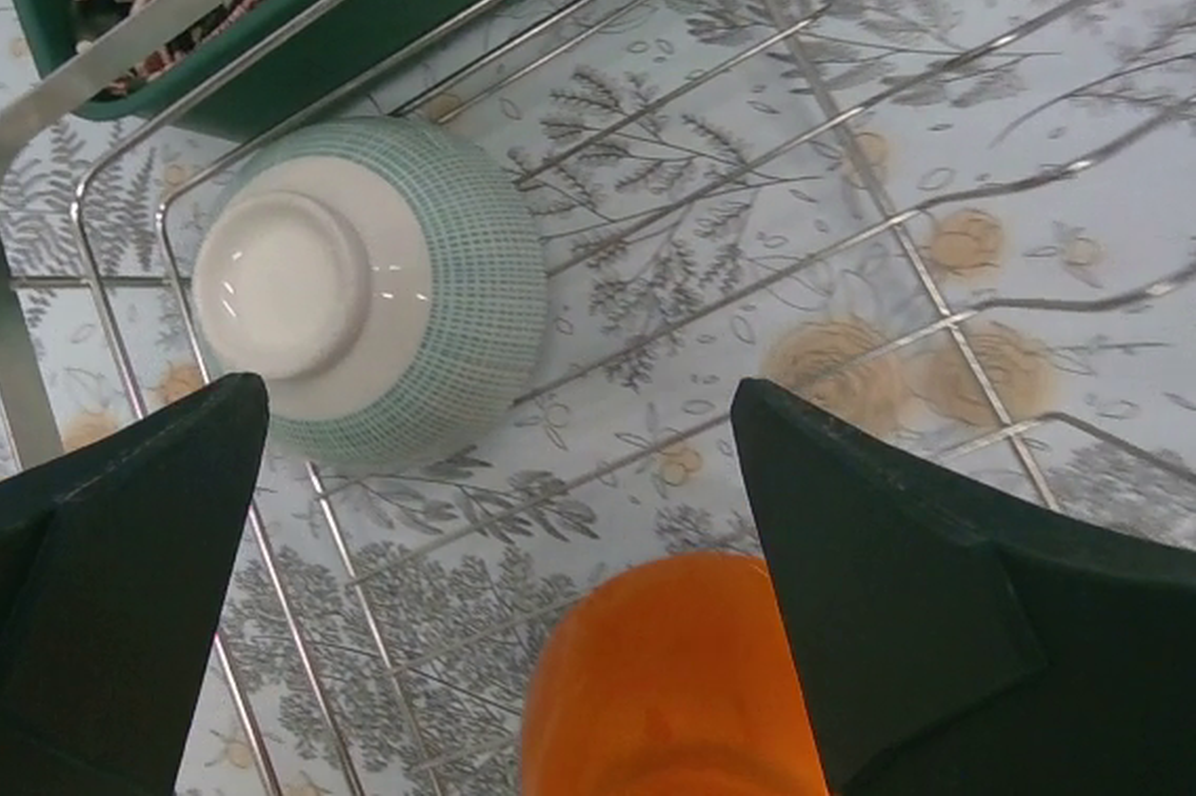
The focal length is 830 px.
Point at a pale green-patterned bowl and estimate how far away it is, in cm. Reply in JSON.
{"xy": [369, 270], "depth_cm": 20.9}
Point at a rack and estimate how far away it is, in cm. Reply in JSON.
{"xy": [487, 70], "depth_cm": 28.7}
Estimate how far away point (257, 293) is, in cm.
21.1
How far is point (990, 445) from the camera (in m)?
0.23
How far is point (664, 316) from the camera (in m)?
0.26
